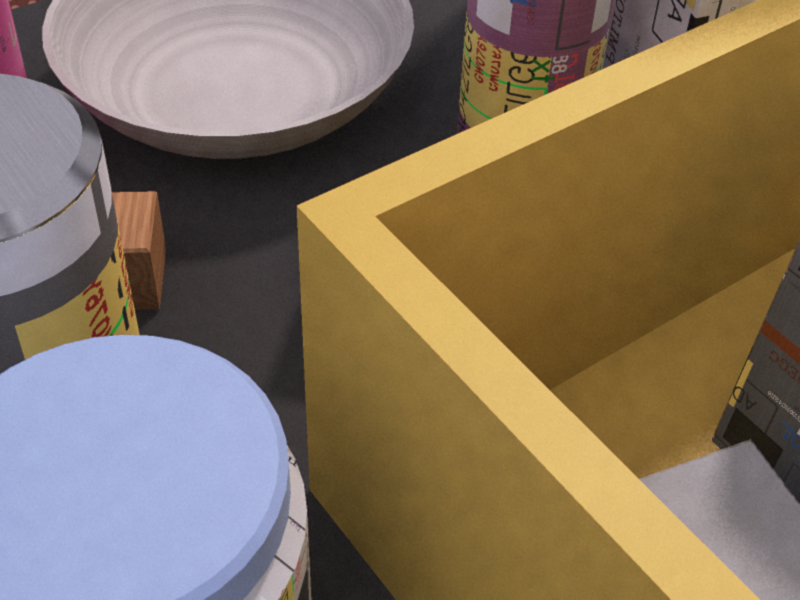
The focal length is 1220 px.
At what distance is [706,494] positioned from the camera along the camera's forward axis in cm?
33.5

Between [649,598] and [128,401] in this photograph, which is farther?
[128,401]

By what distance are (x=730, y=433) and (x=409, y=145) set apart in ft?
0.609

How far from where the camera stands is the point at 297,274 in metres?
0.444

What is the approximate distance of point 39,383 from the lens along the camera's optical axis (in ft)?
0.885

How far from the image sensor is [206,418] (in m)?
0.264

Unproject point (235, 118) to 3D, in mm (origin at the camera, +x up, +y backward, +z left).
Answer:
(74, -497, 67)

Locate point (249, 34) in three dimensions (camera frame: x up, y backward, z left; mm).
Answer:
(117, -537, 66)

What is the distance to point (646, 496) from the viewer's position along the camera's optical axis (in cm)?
23.8

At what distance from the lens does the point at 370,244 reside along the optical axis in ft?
0.932

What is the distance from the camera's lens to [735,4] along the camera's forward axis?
0.426 metres

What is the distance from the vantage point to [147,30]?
1.723 feet

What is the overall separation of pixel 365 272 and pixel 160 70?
0.274 metres

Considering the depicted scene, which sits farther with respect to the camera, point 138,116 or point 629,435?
point 138,116

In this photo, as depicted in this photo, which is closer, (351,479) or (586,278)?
(351,479)

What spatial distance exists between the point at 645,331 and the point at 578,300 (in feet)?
0.177

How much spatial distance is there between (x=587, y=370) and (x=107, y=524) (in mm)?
208
